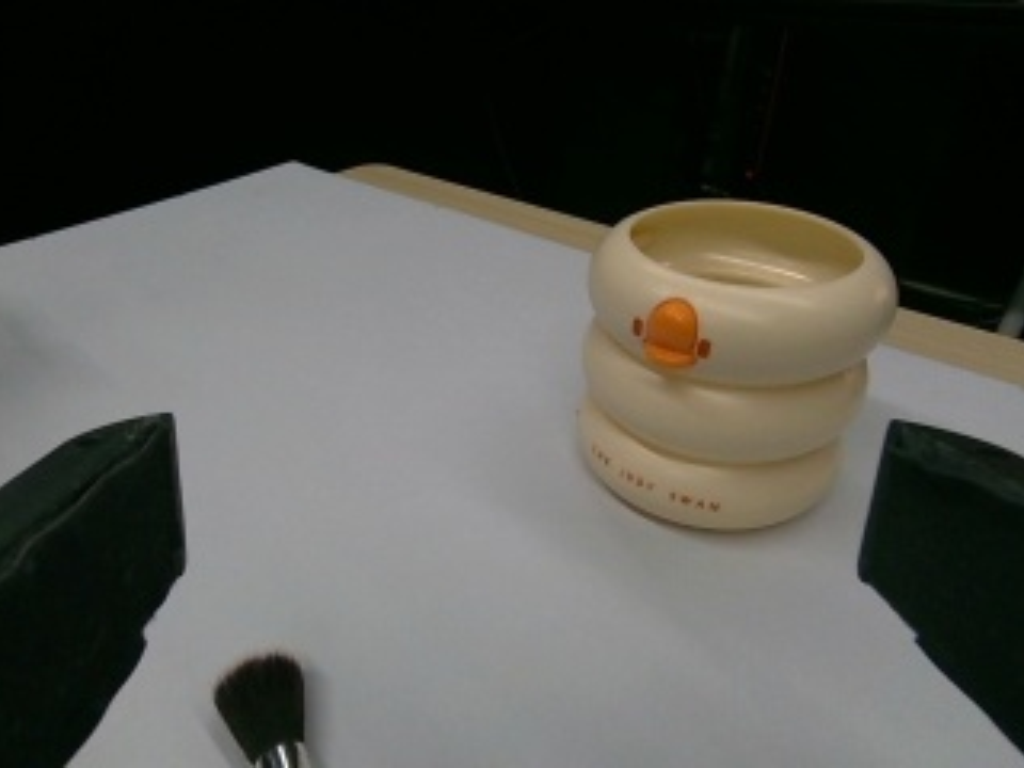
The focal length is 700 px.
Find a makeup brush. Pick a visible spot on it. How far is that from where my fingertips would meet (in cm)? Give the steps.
Where the fingertips would meet: pixel (505, 424), depth ≈ 11.2 cm
Makeup brush: pixel (260, 689), depth ≈ 19.7 cm
Ahead = object depth − fingertip depth = 19.7 − 11.2 = 8.5 cm
Right of the fingertips ≈ -6.3 cm
Down from the fingertips ≈ 8.1 cm
Straight-line distance = √(ahead² + right² + down²) = √(8.5² + (-6.3)² + 8.1²) = 13.3 cm
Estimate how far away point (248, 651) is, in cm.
22.7
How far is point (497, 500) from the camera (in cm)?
27.8
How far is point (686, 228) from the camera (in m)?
0.280
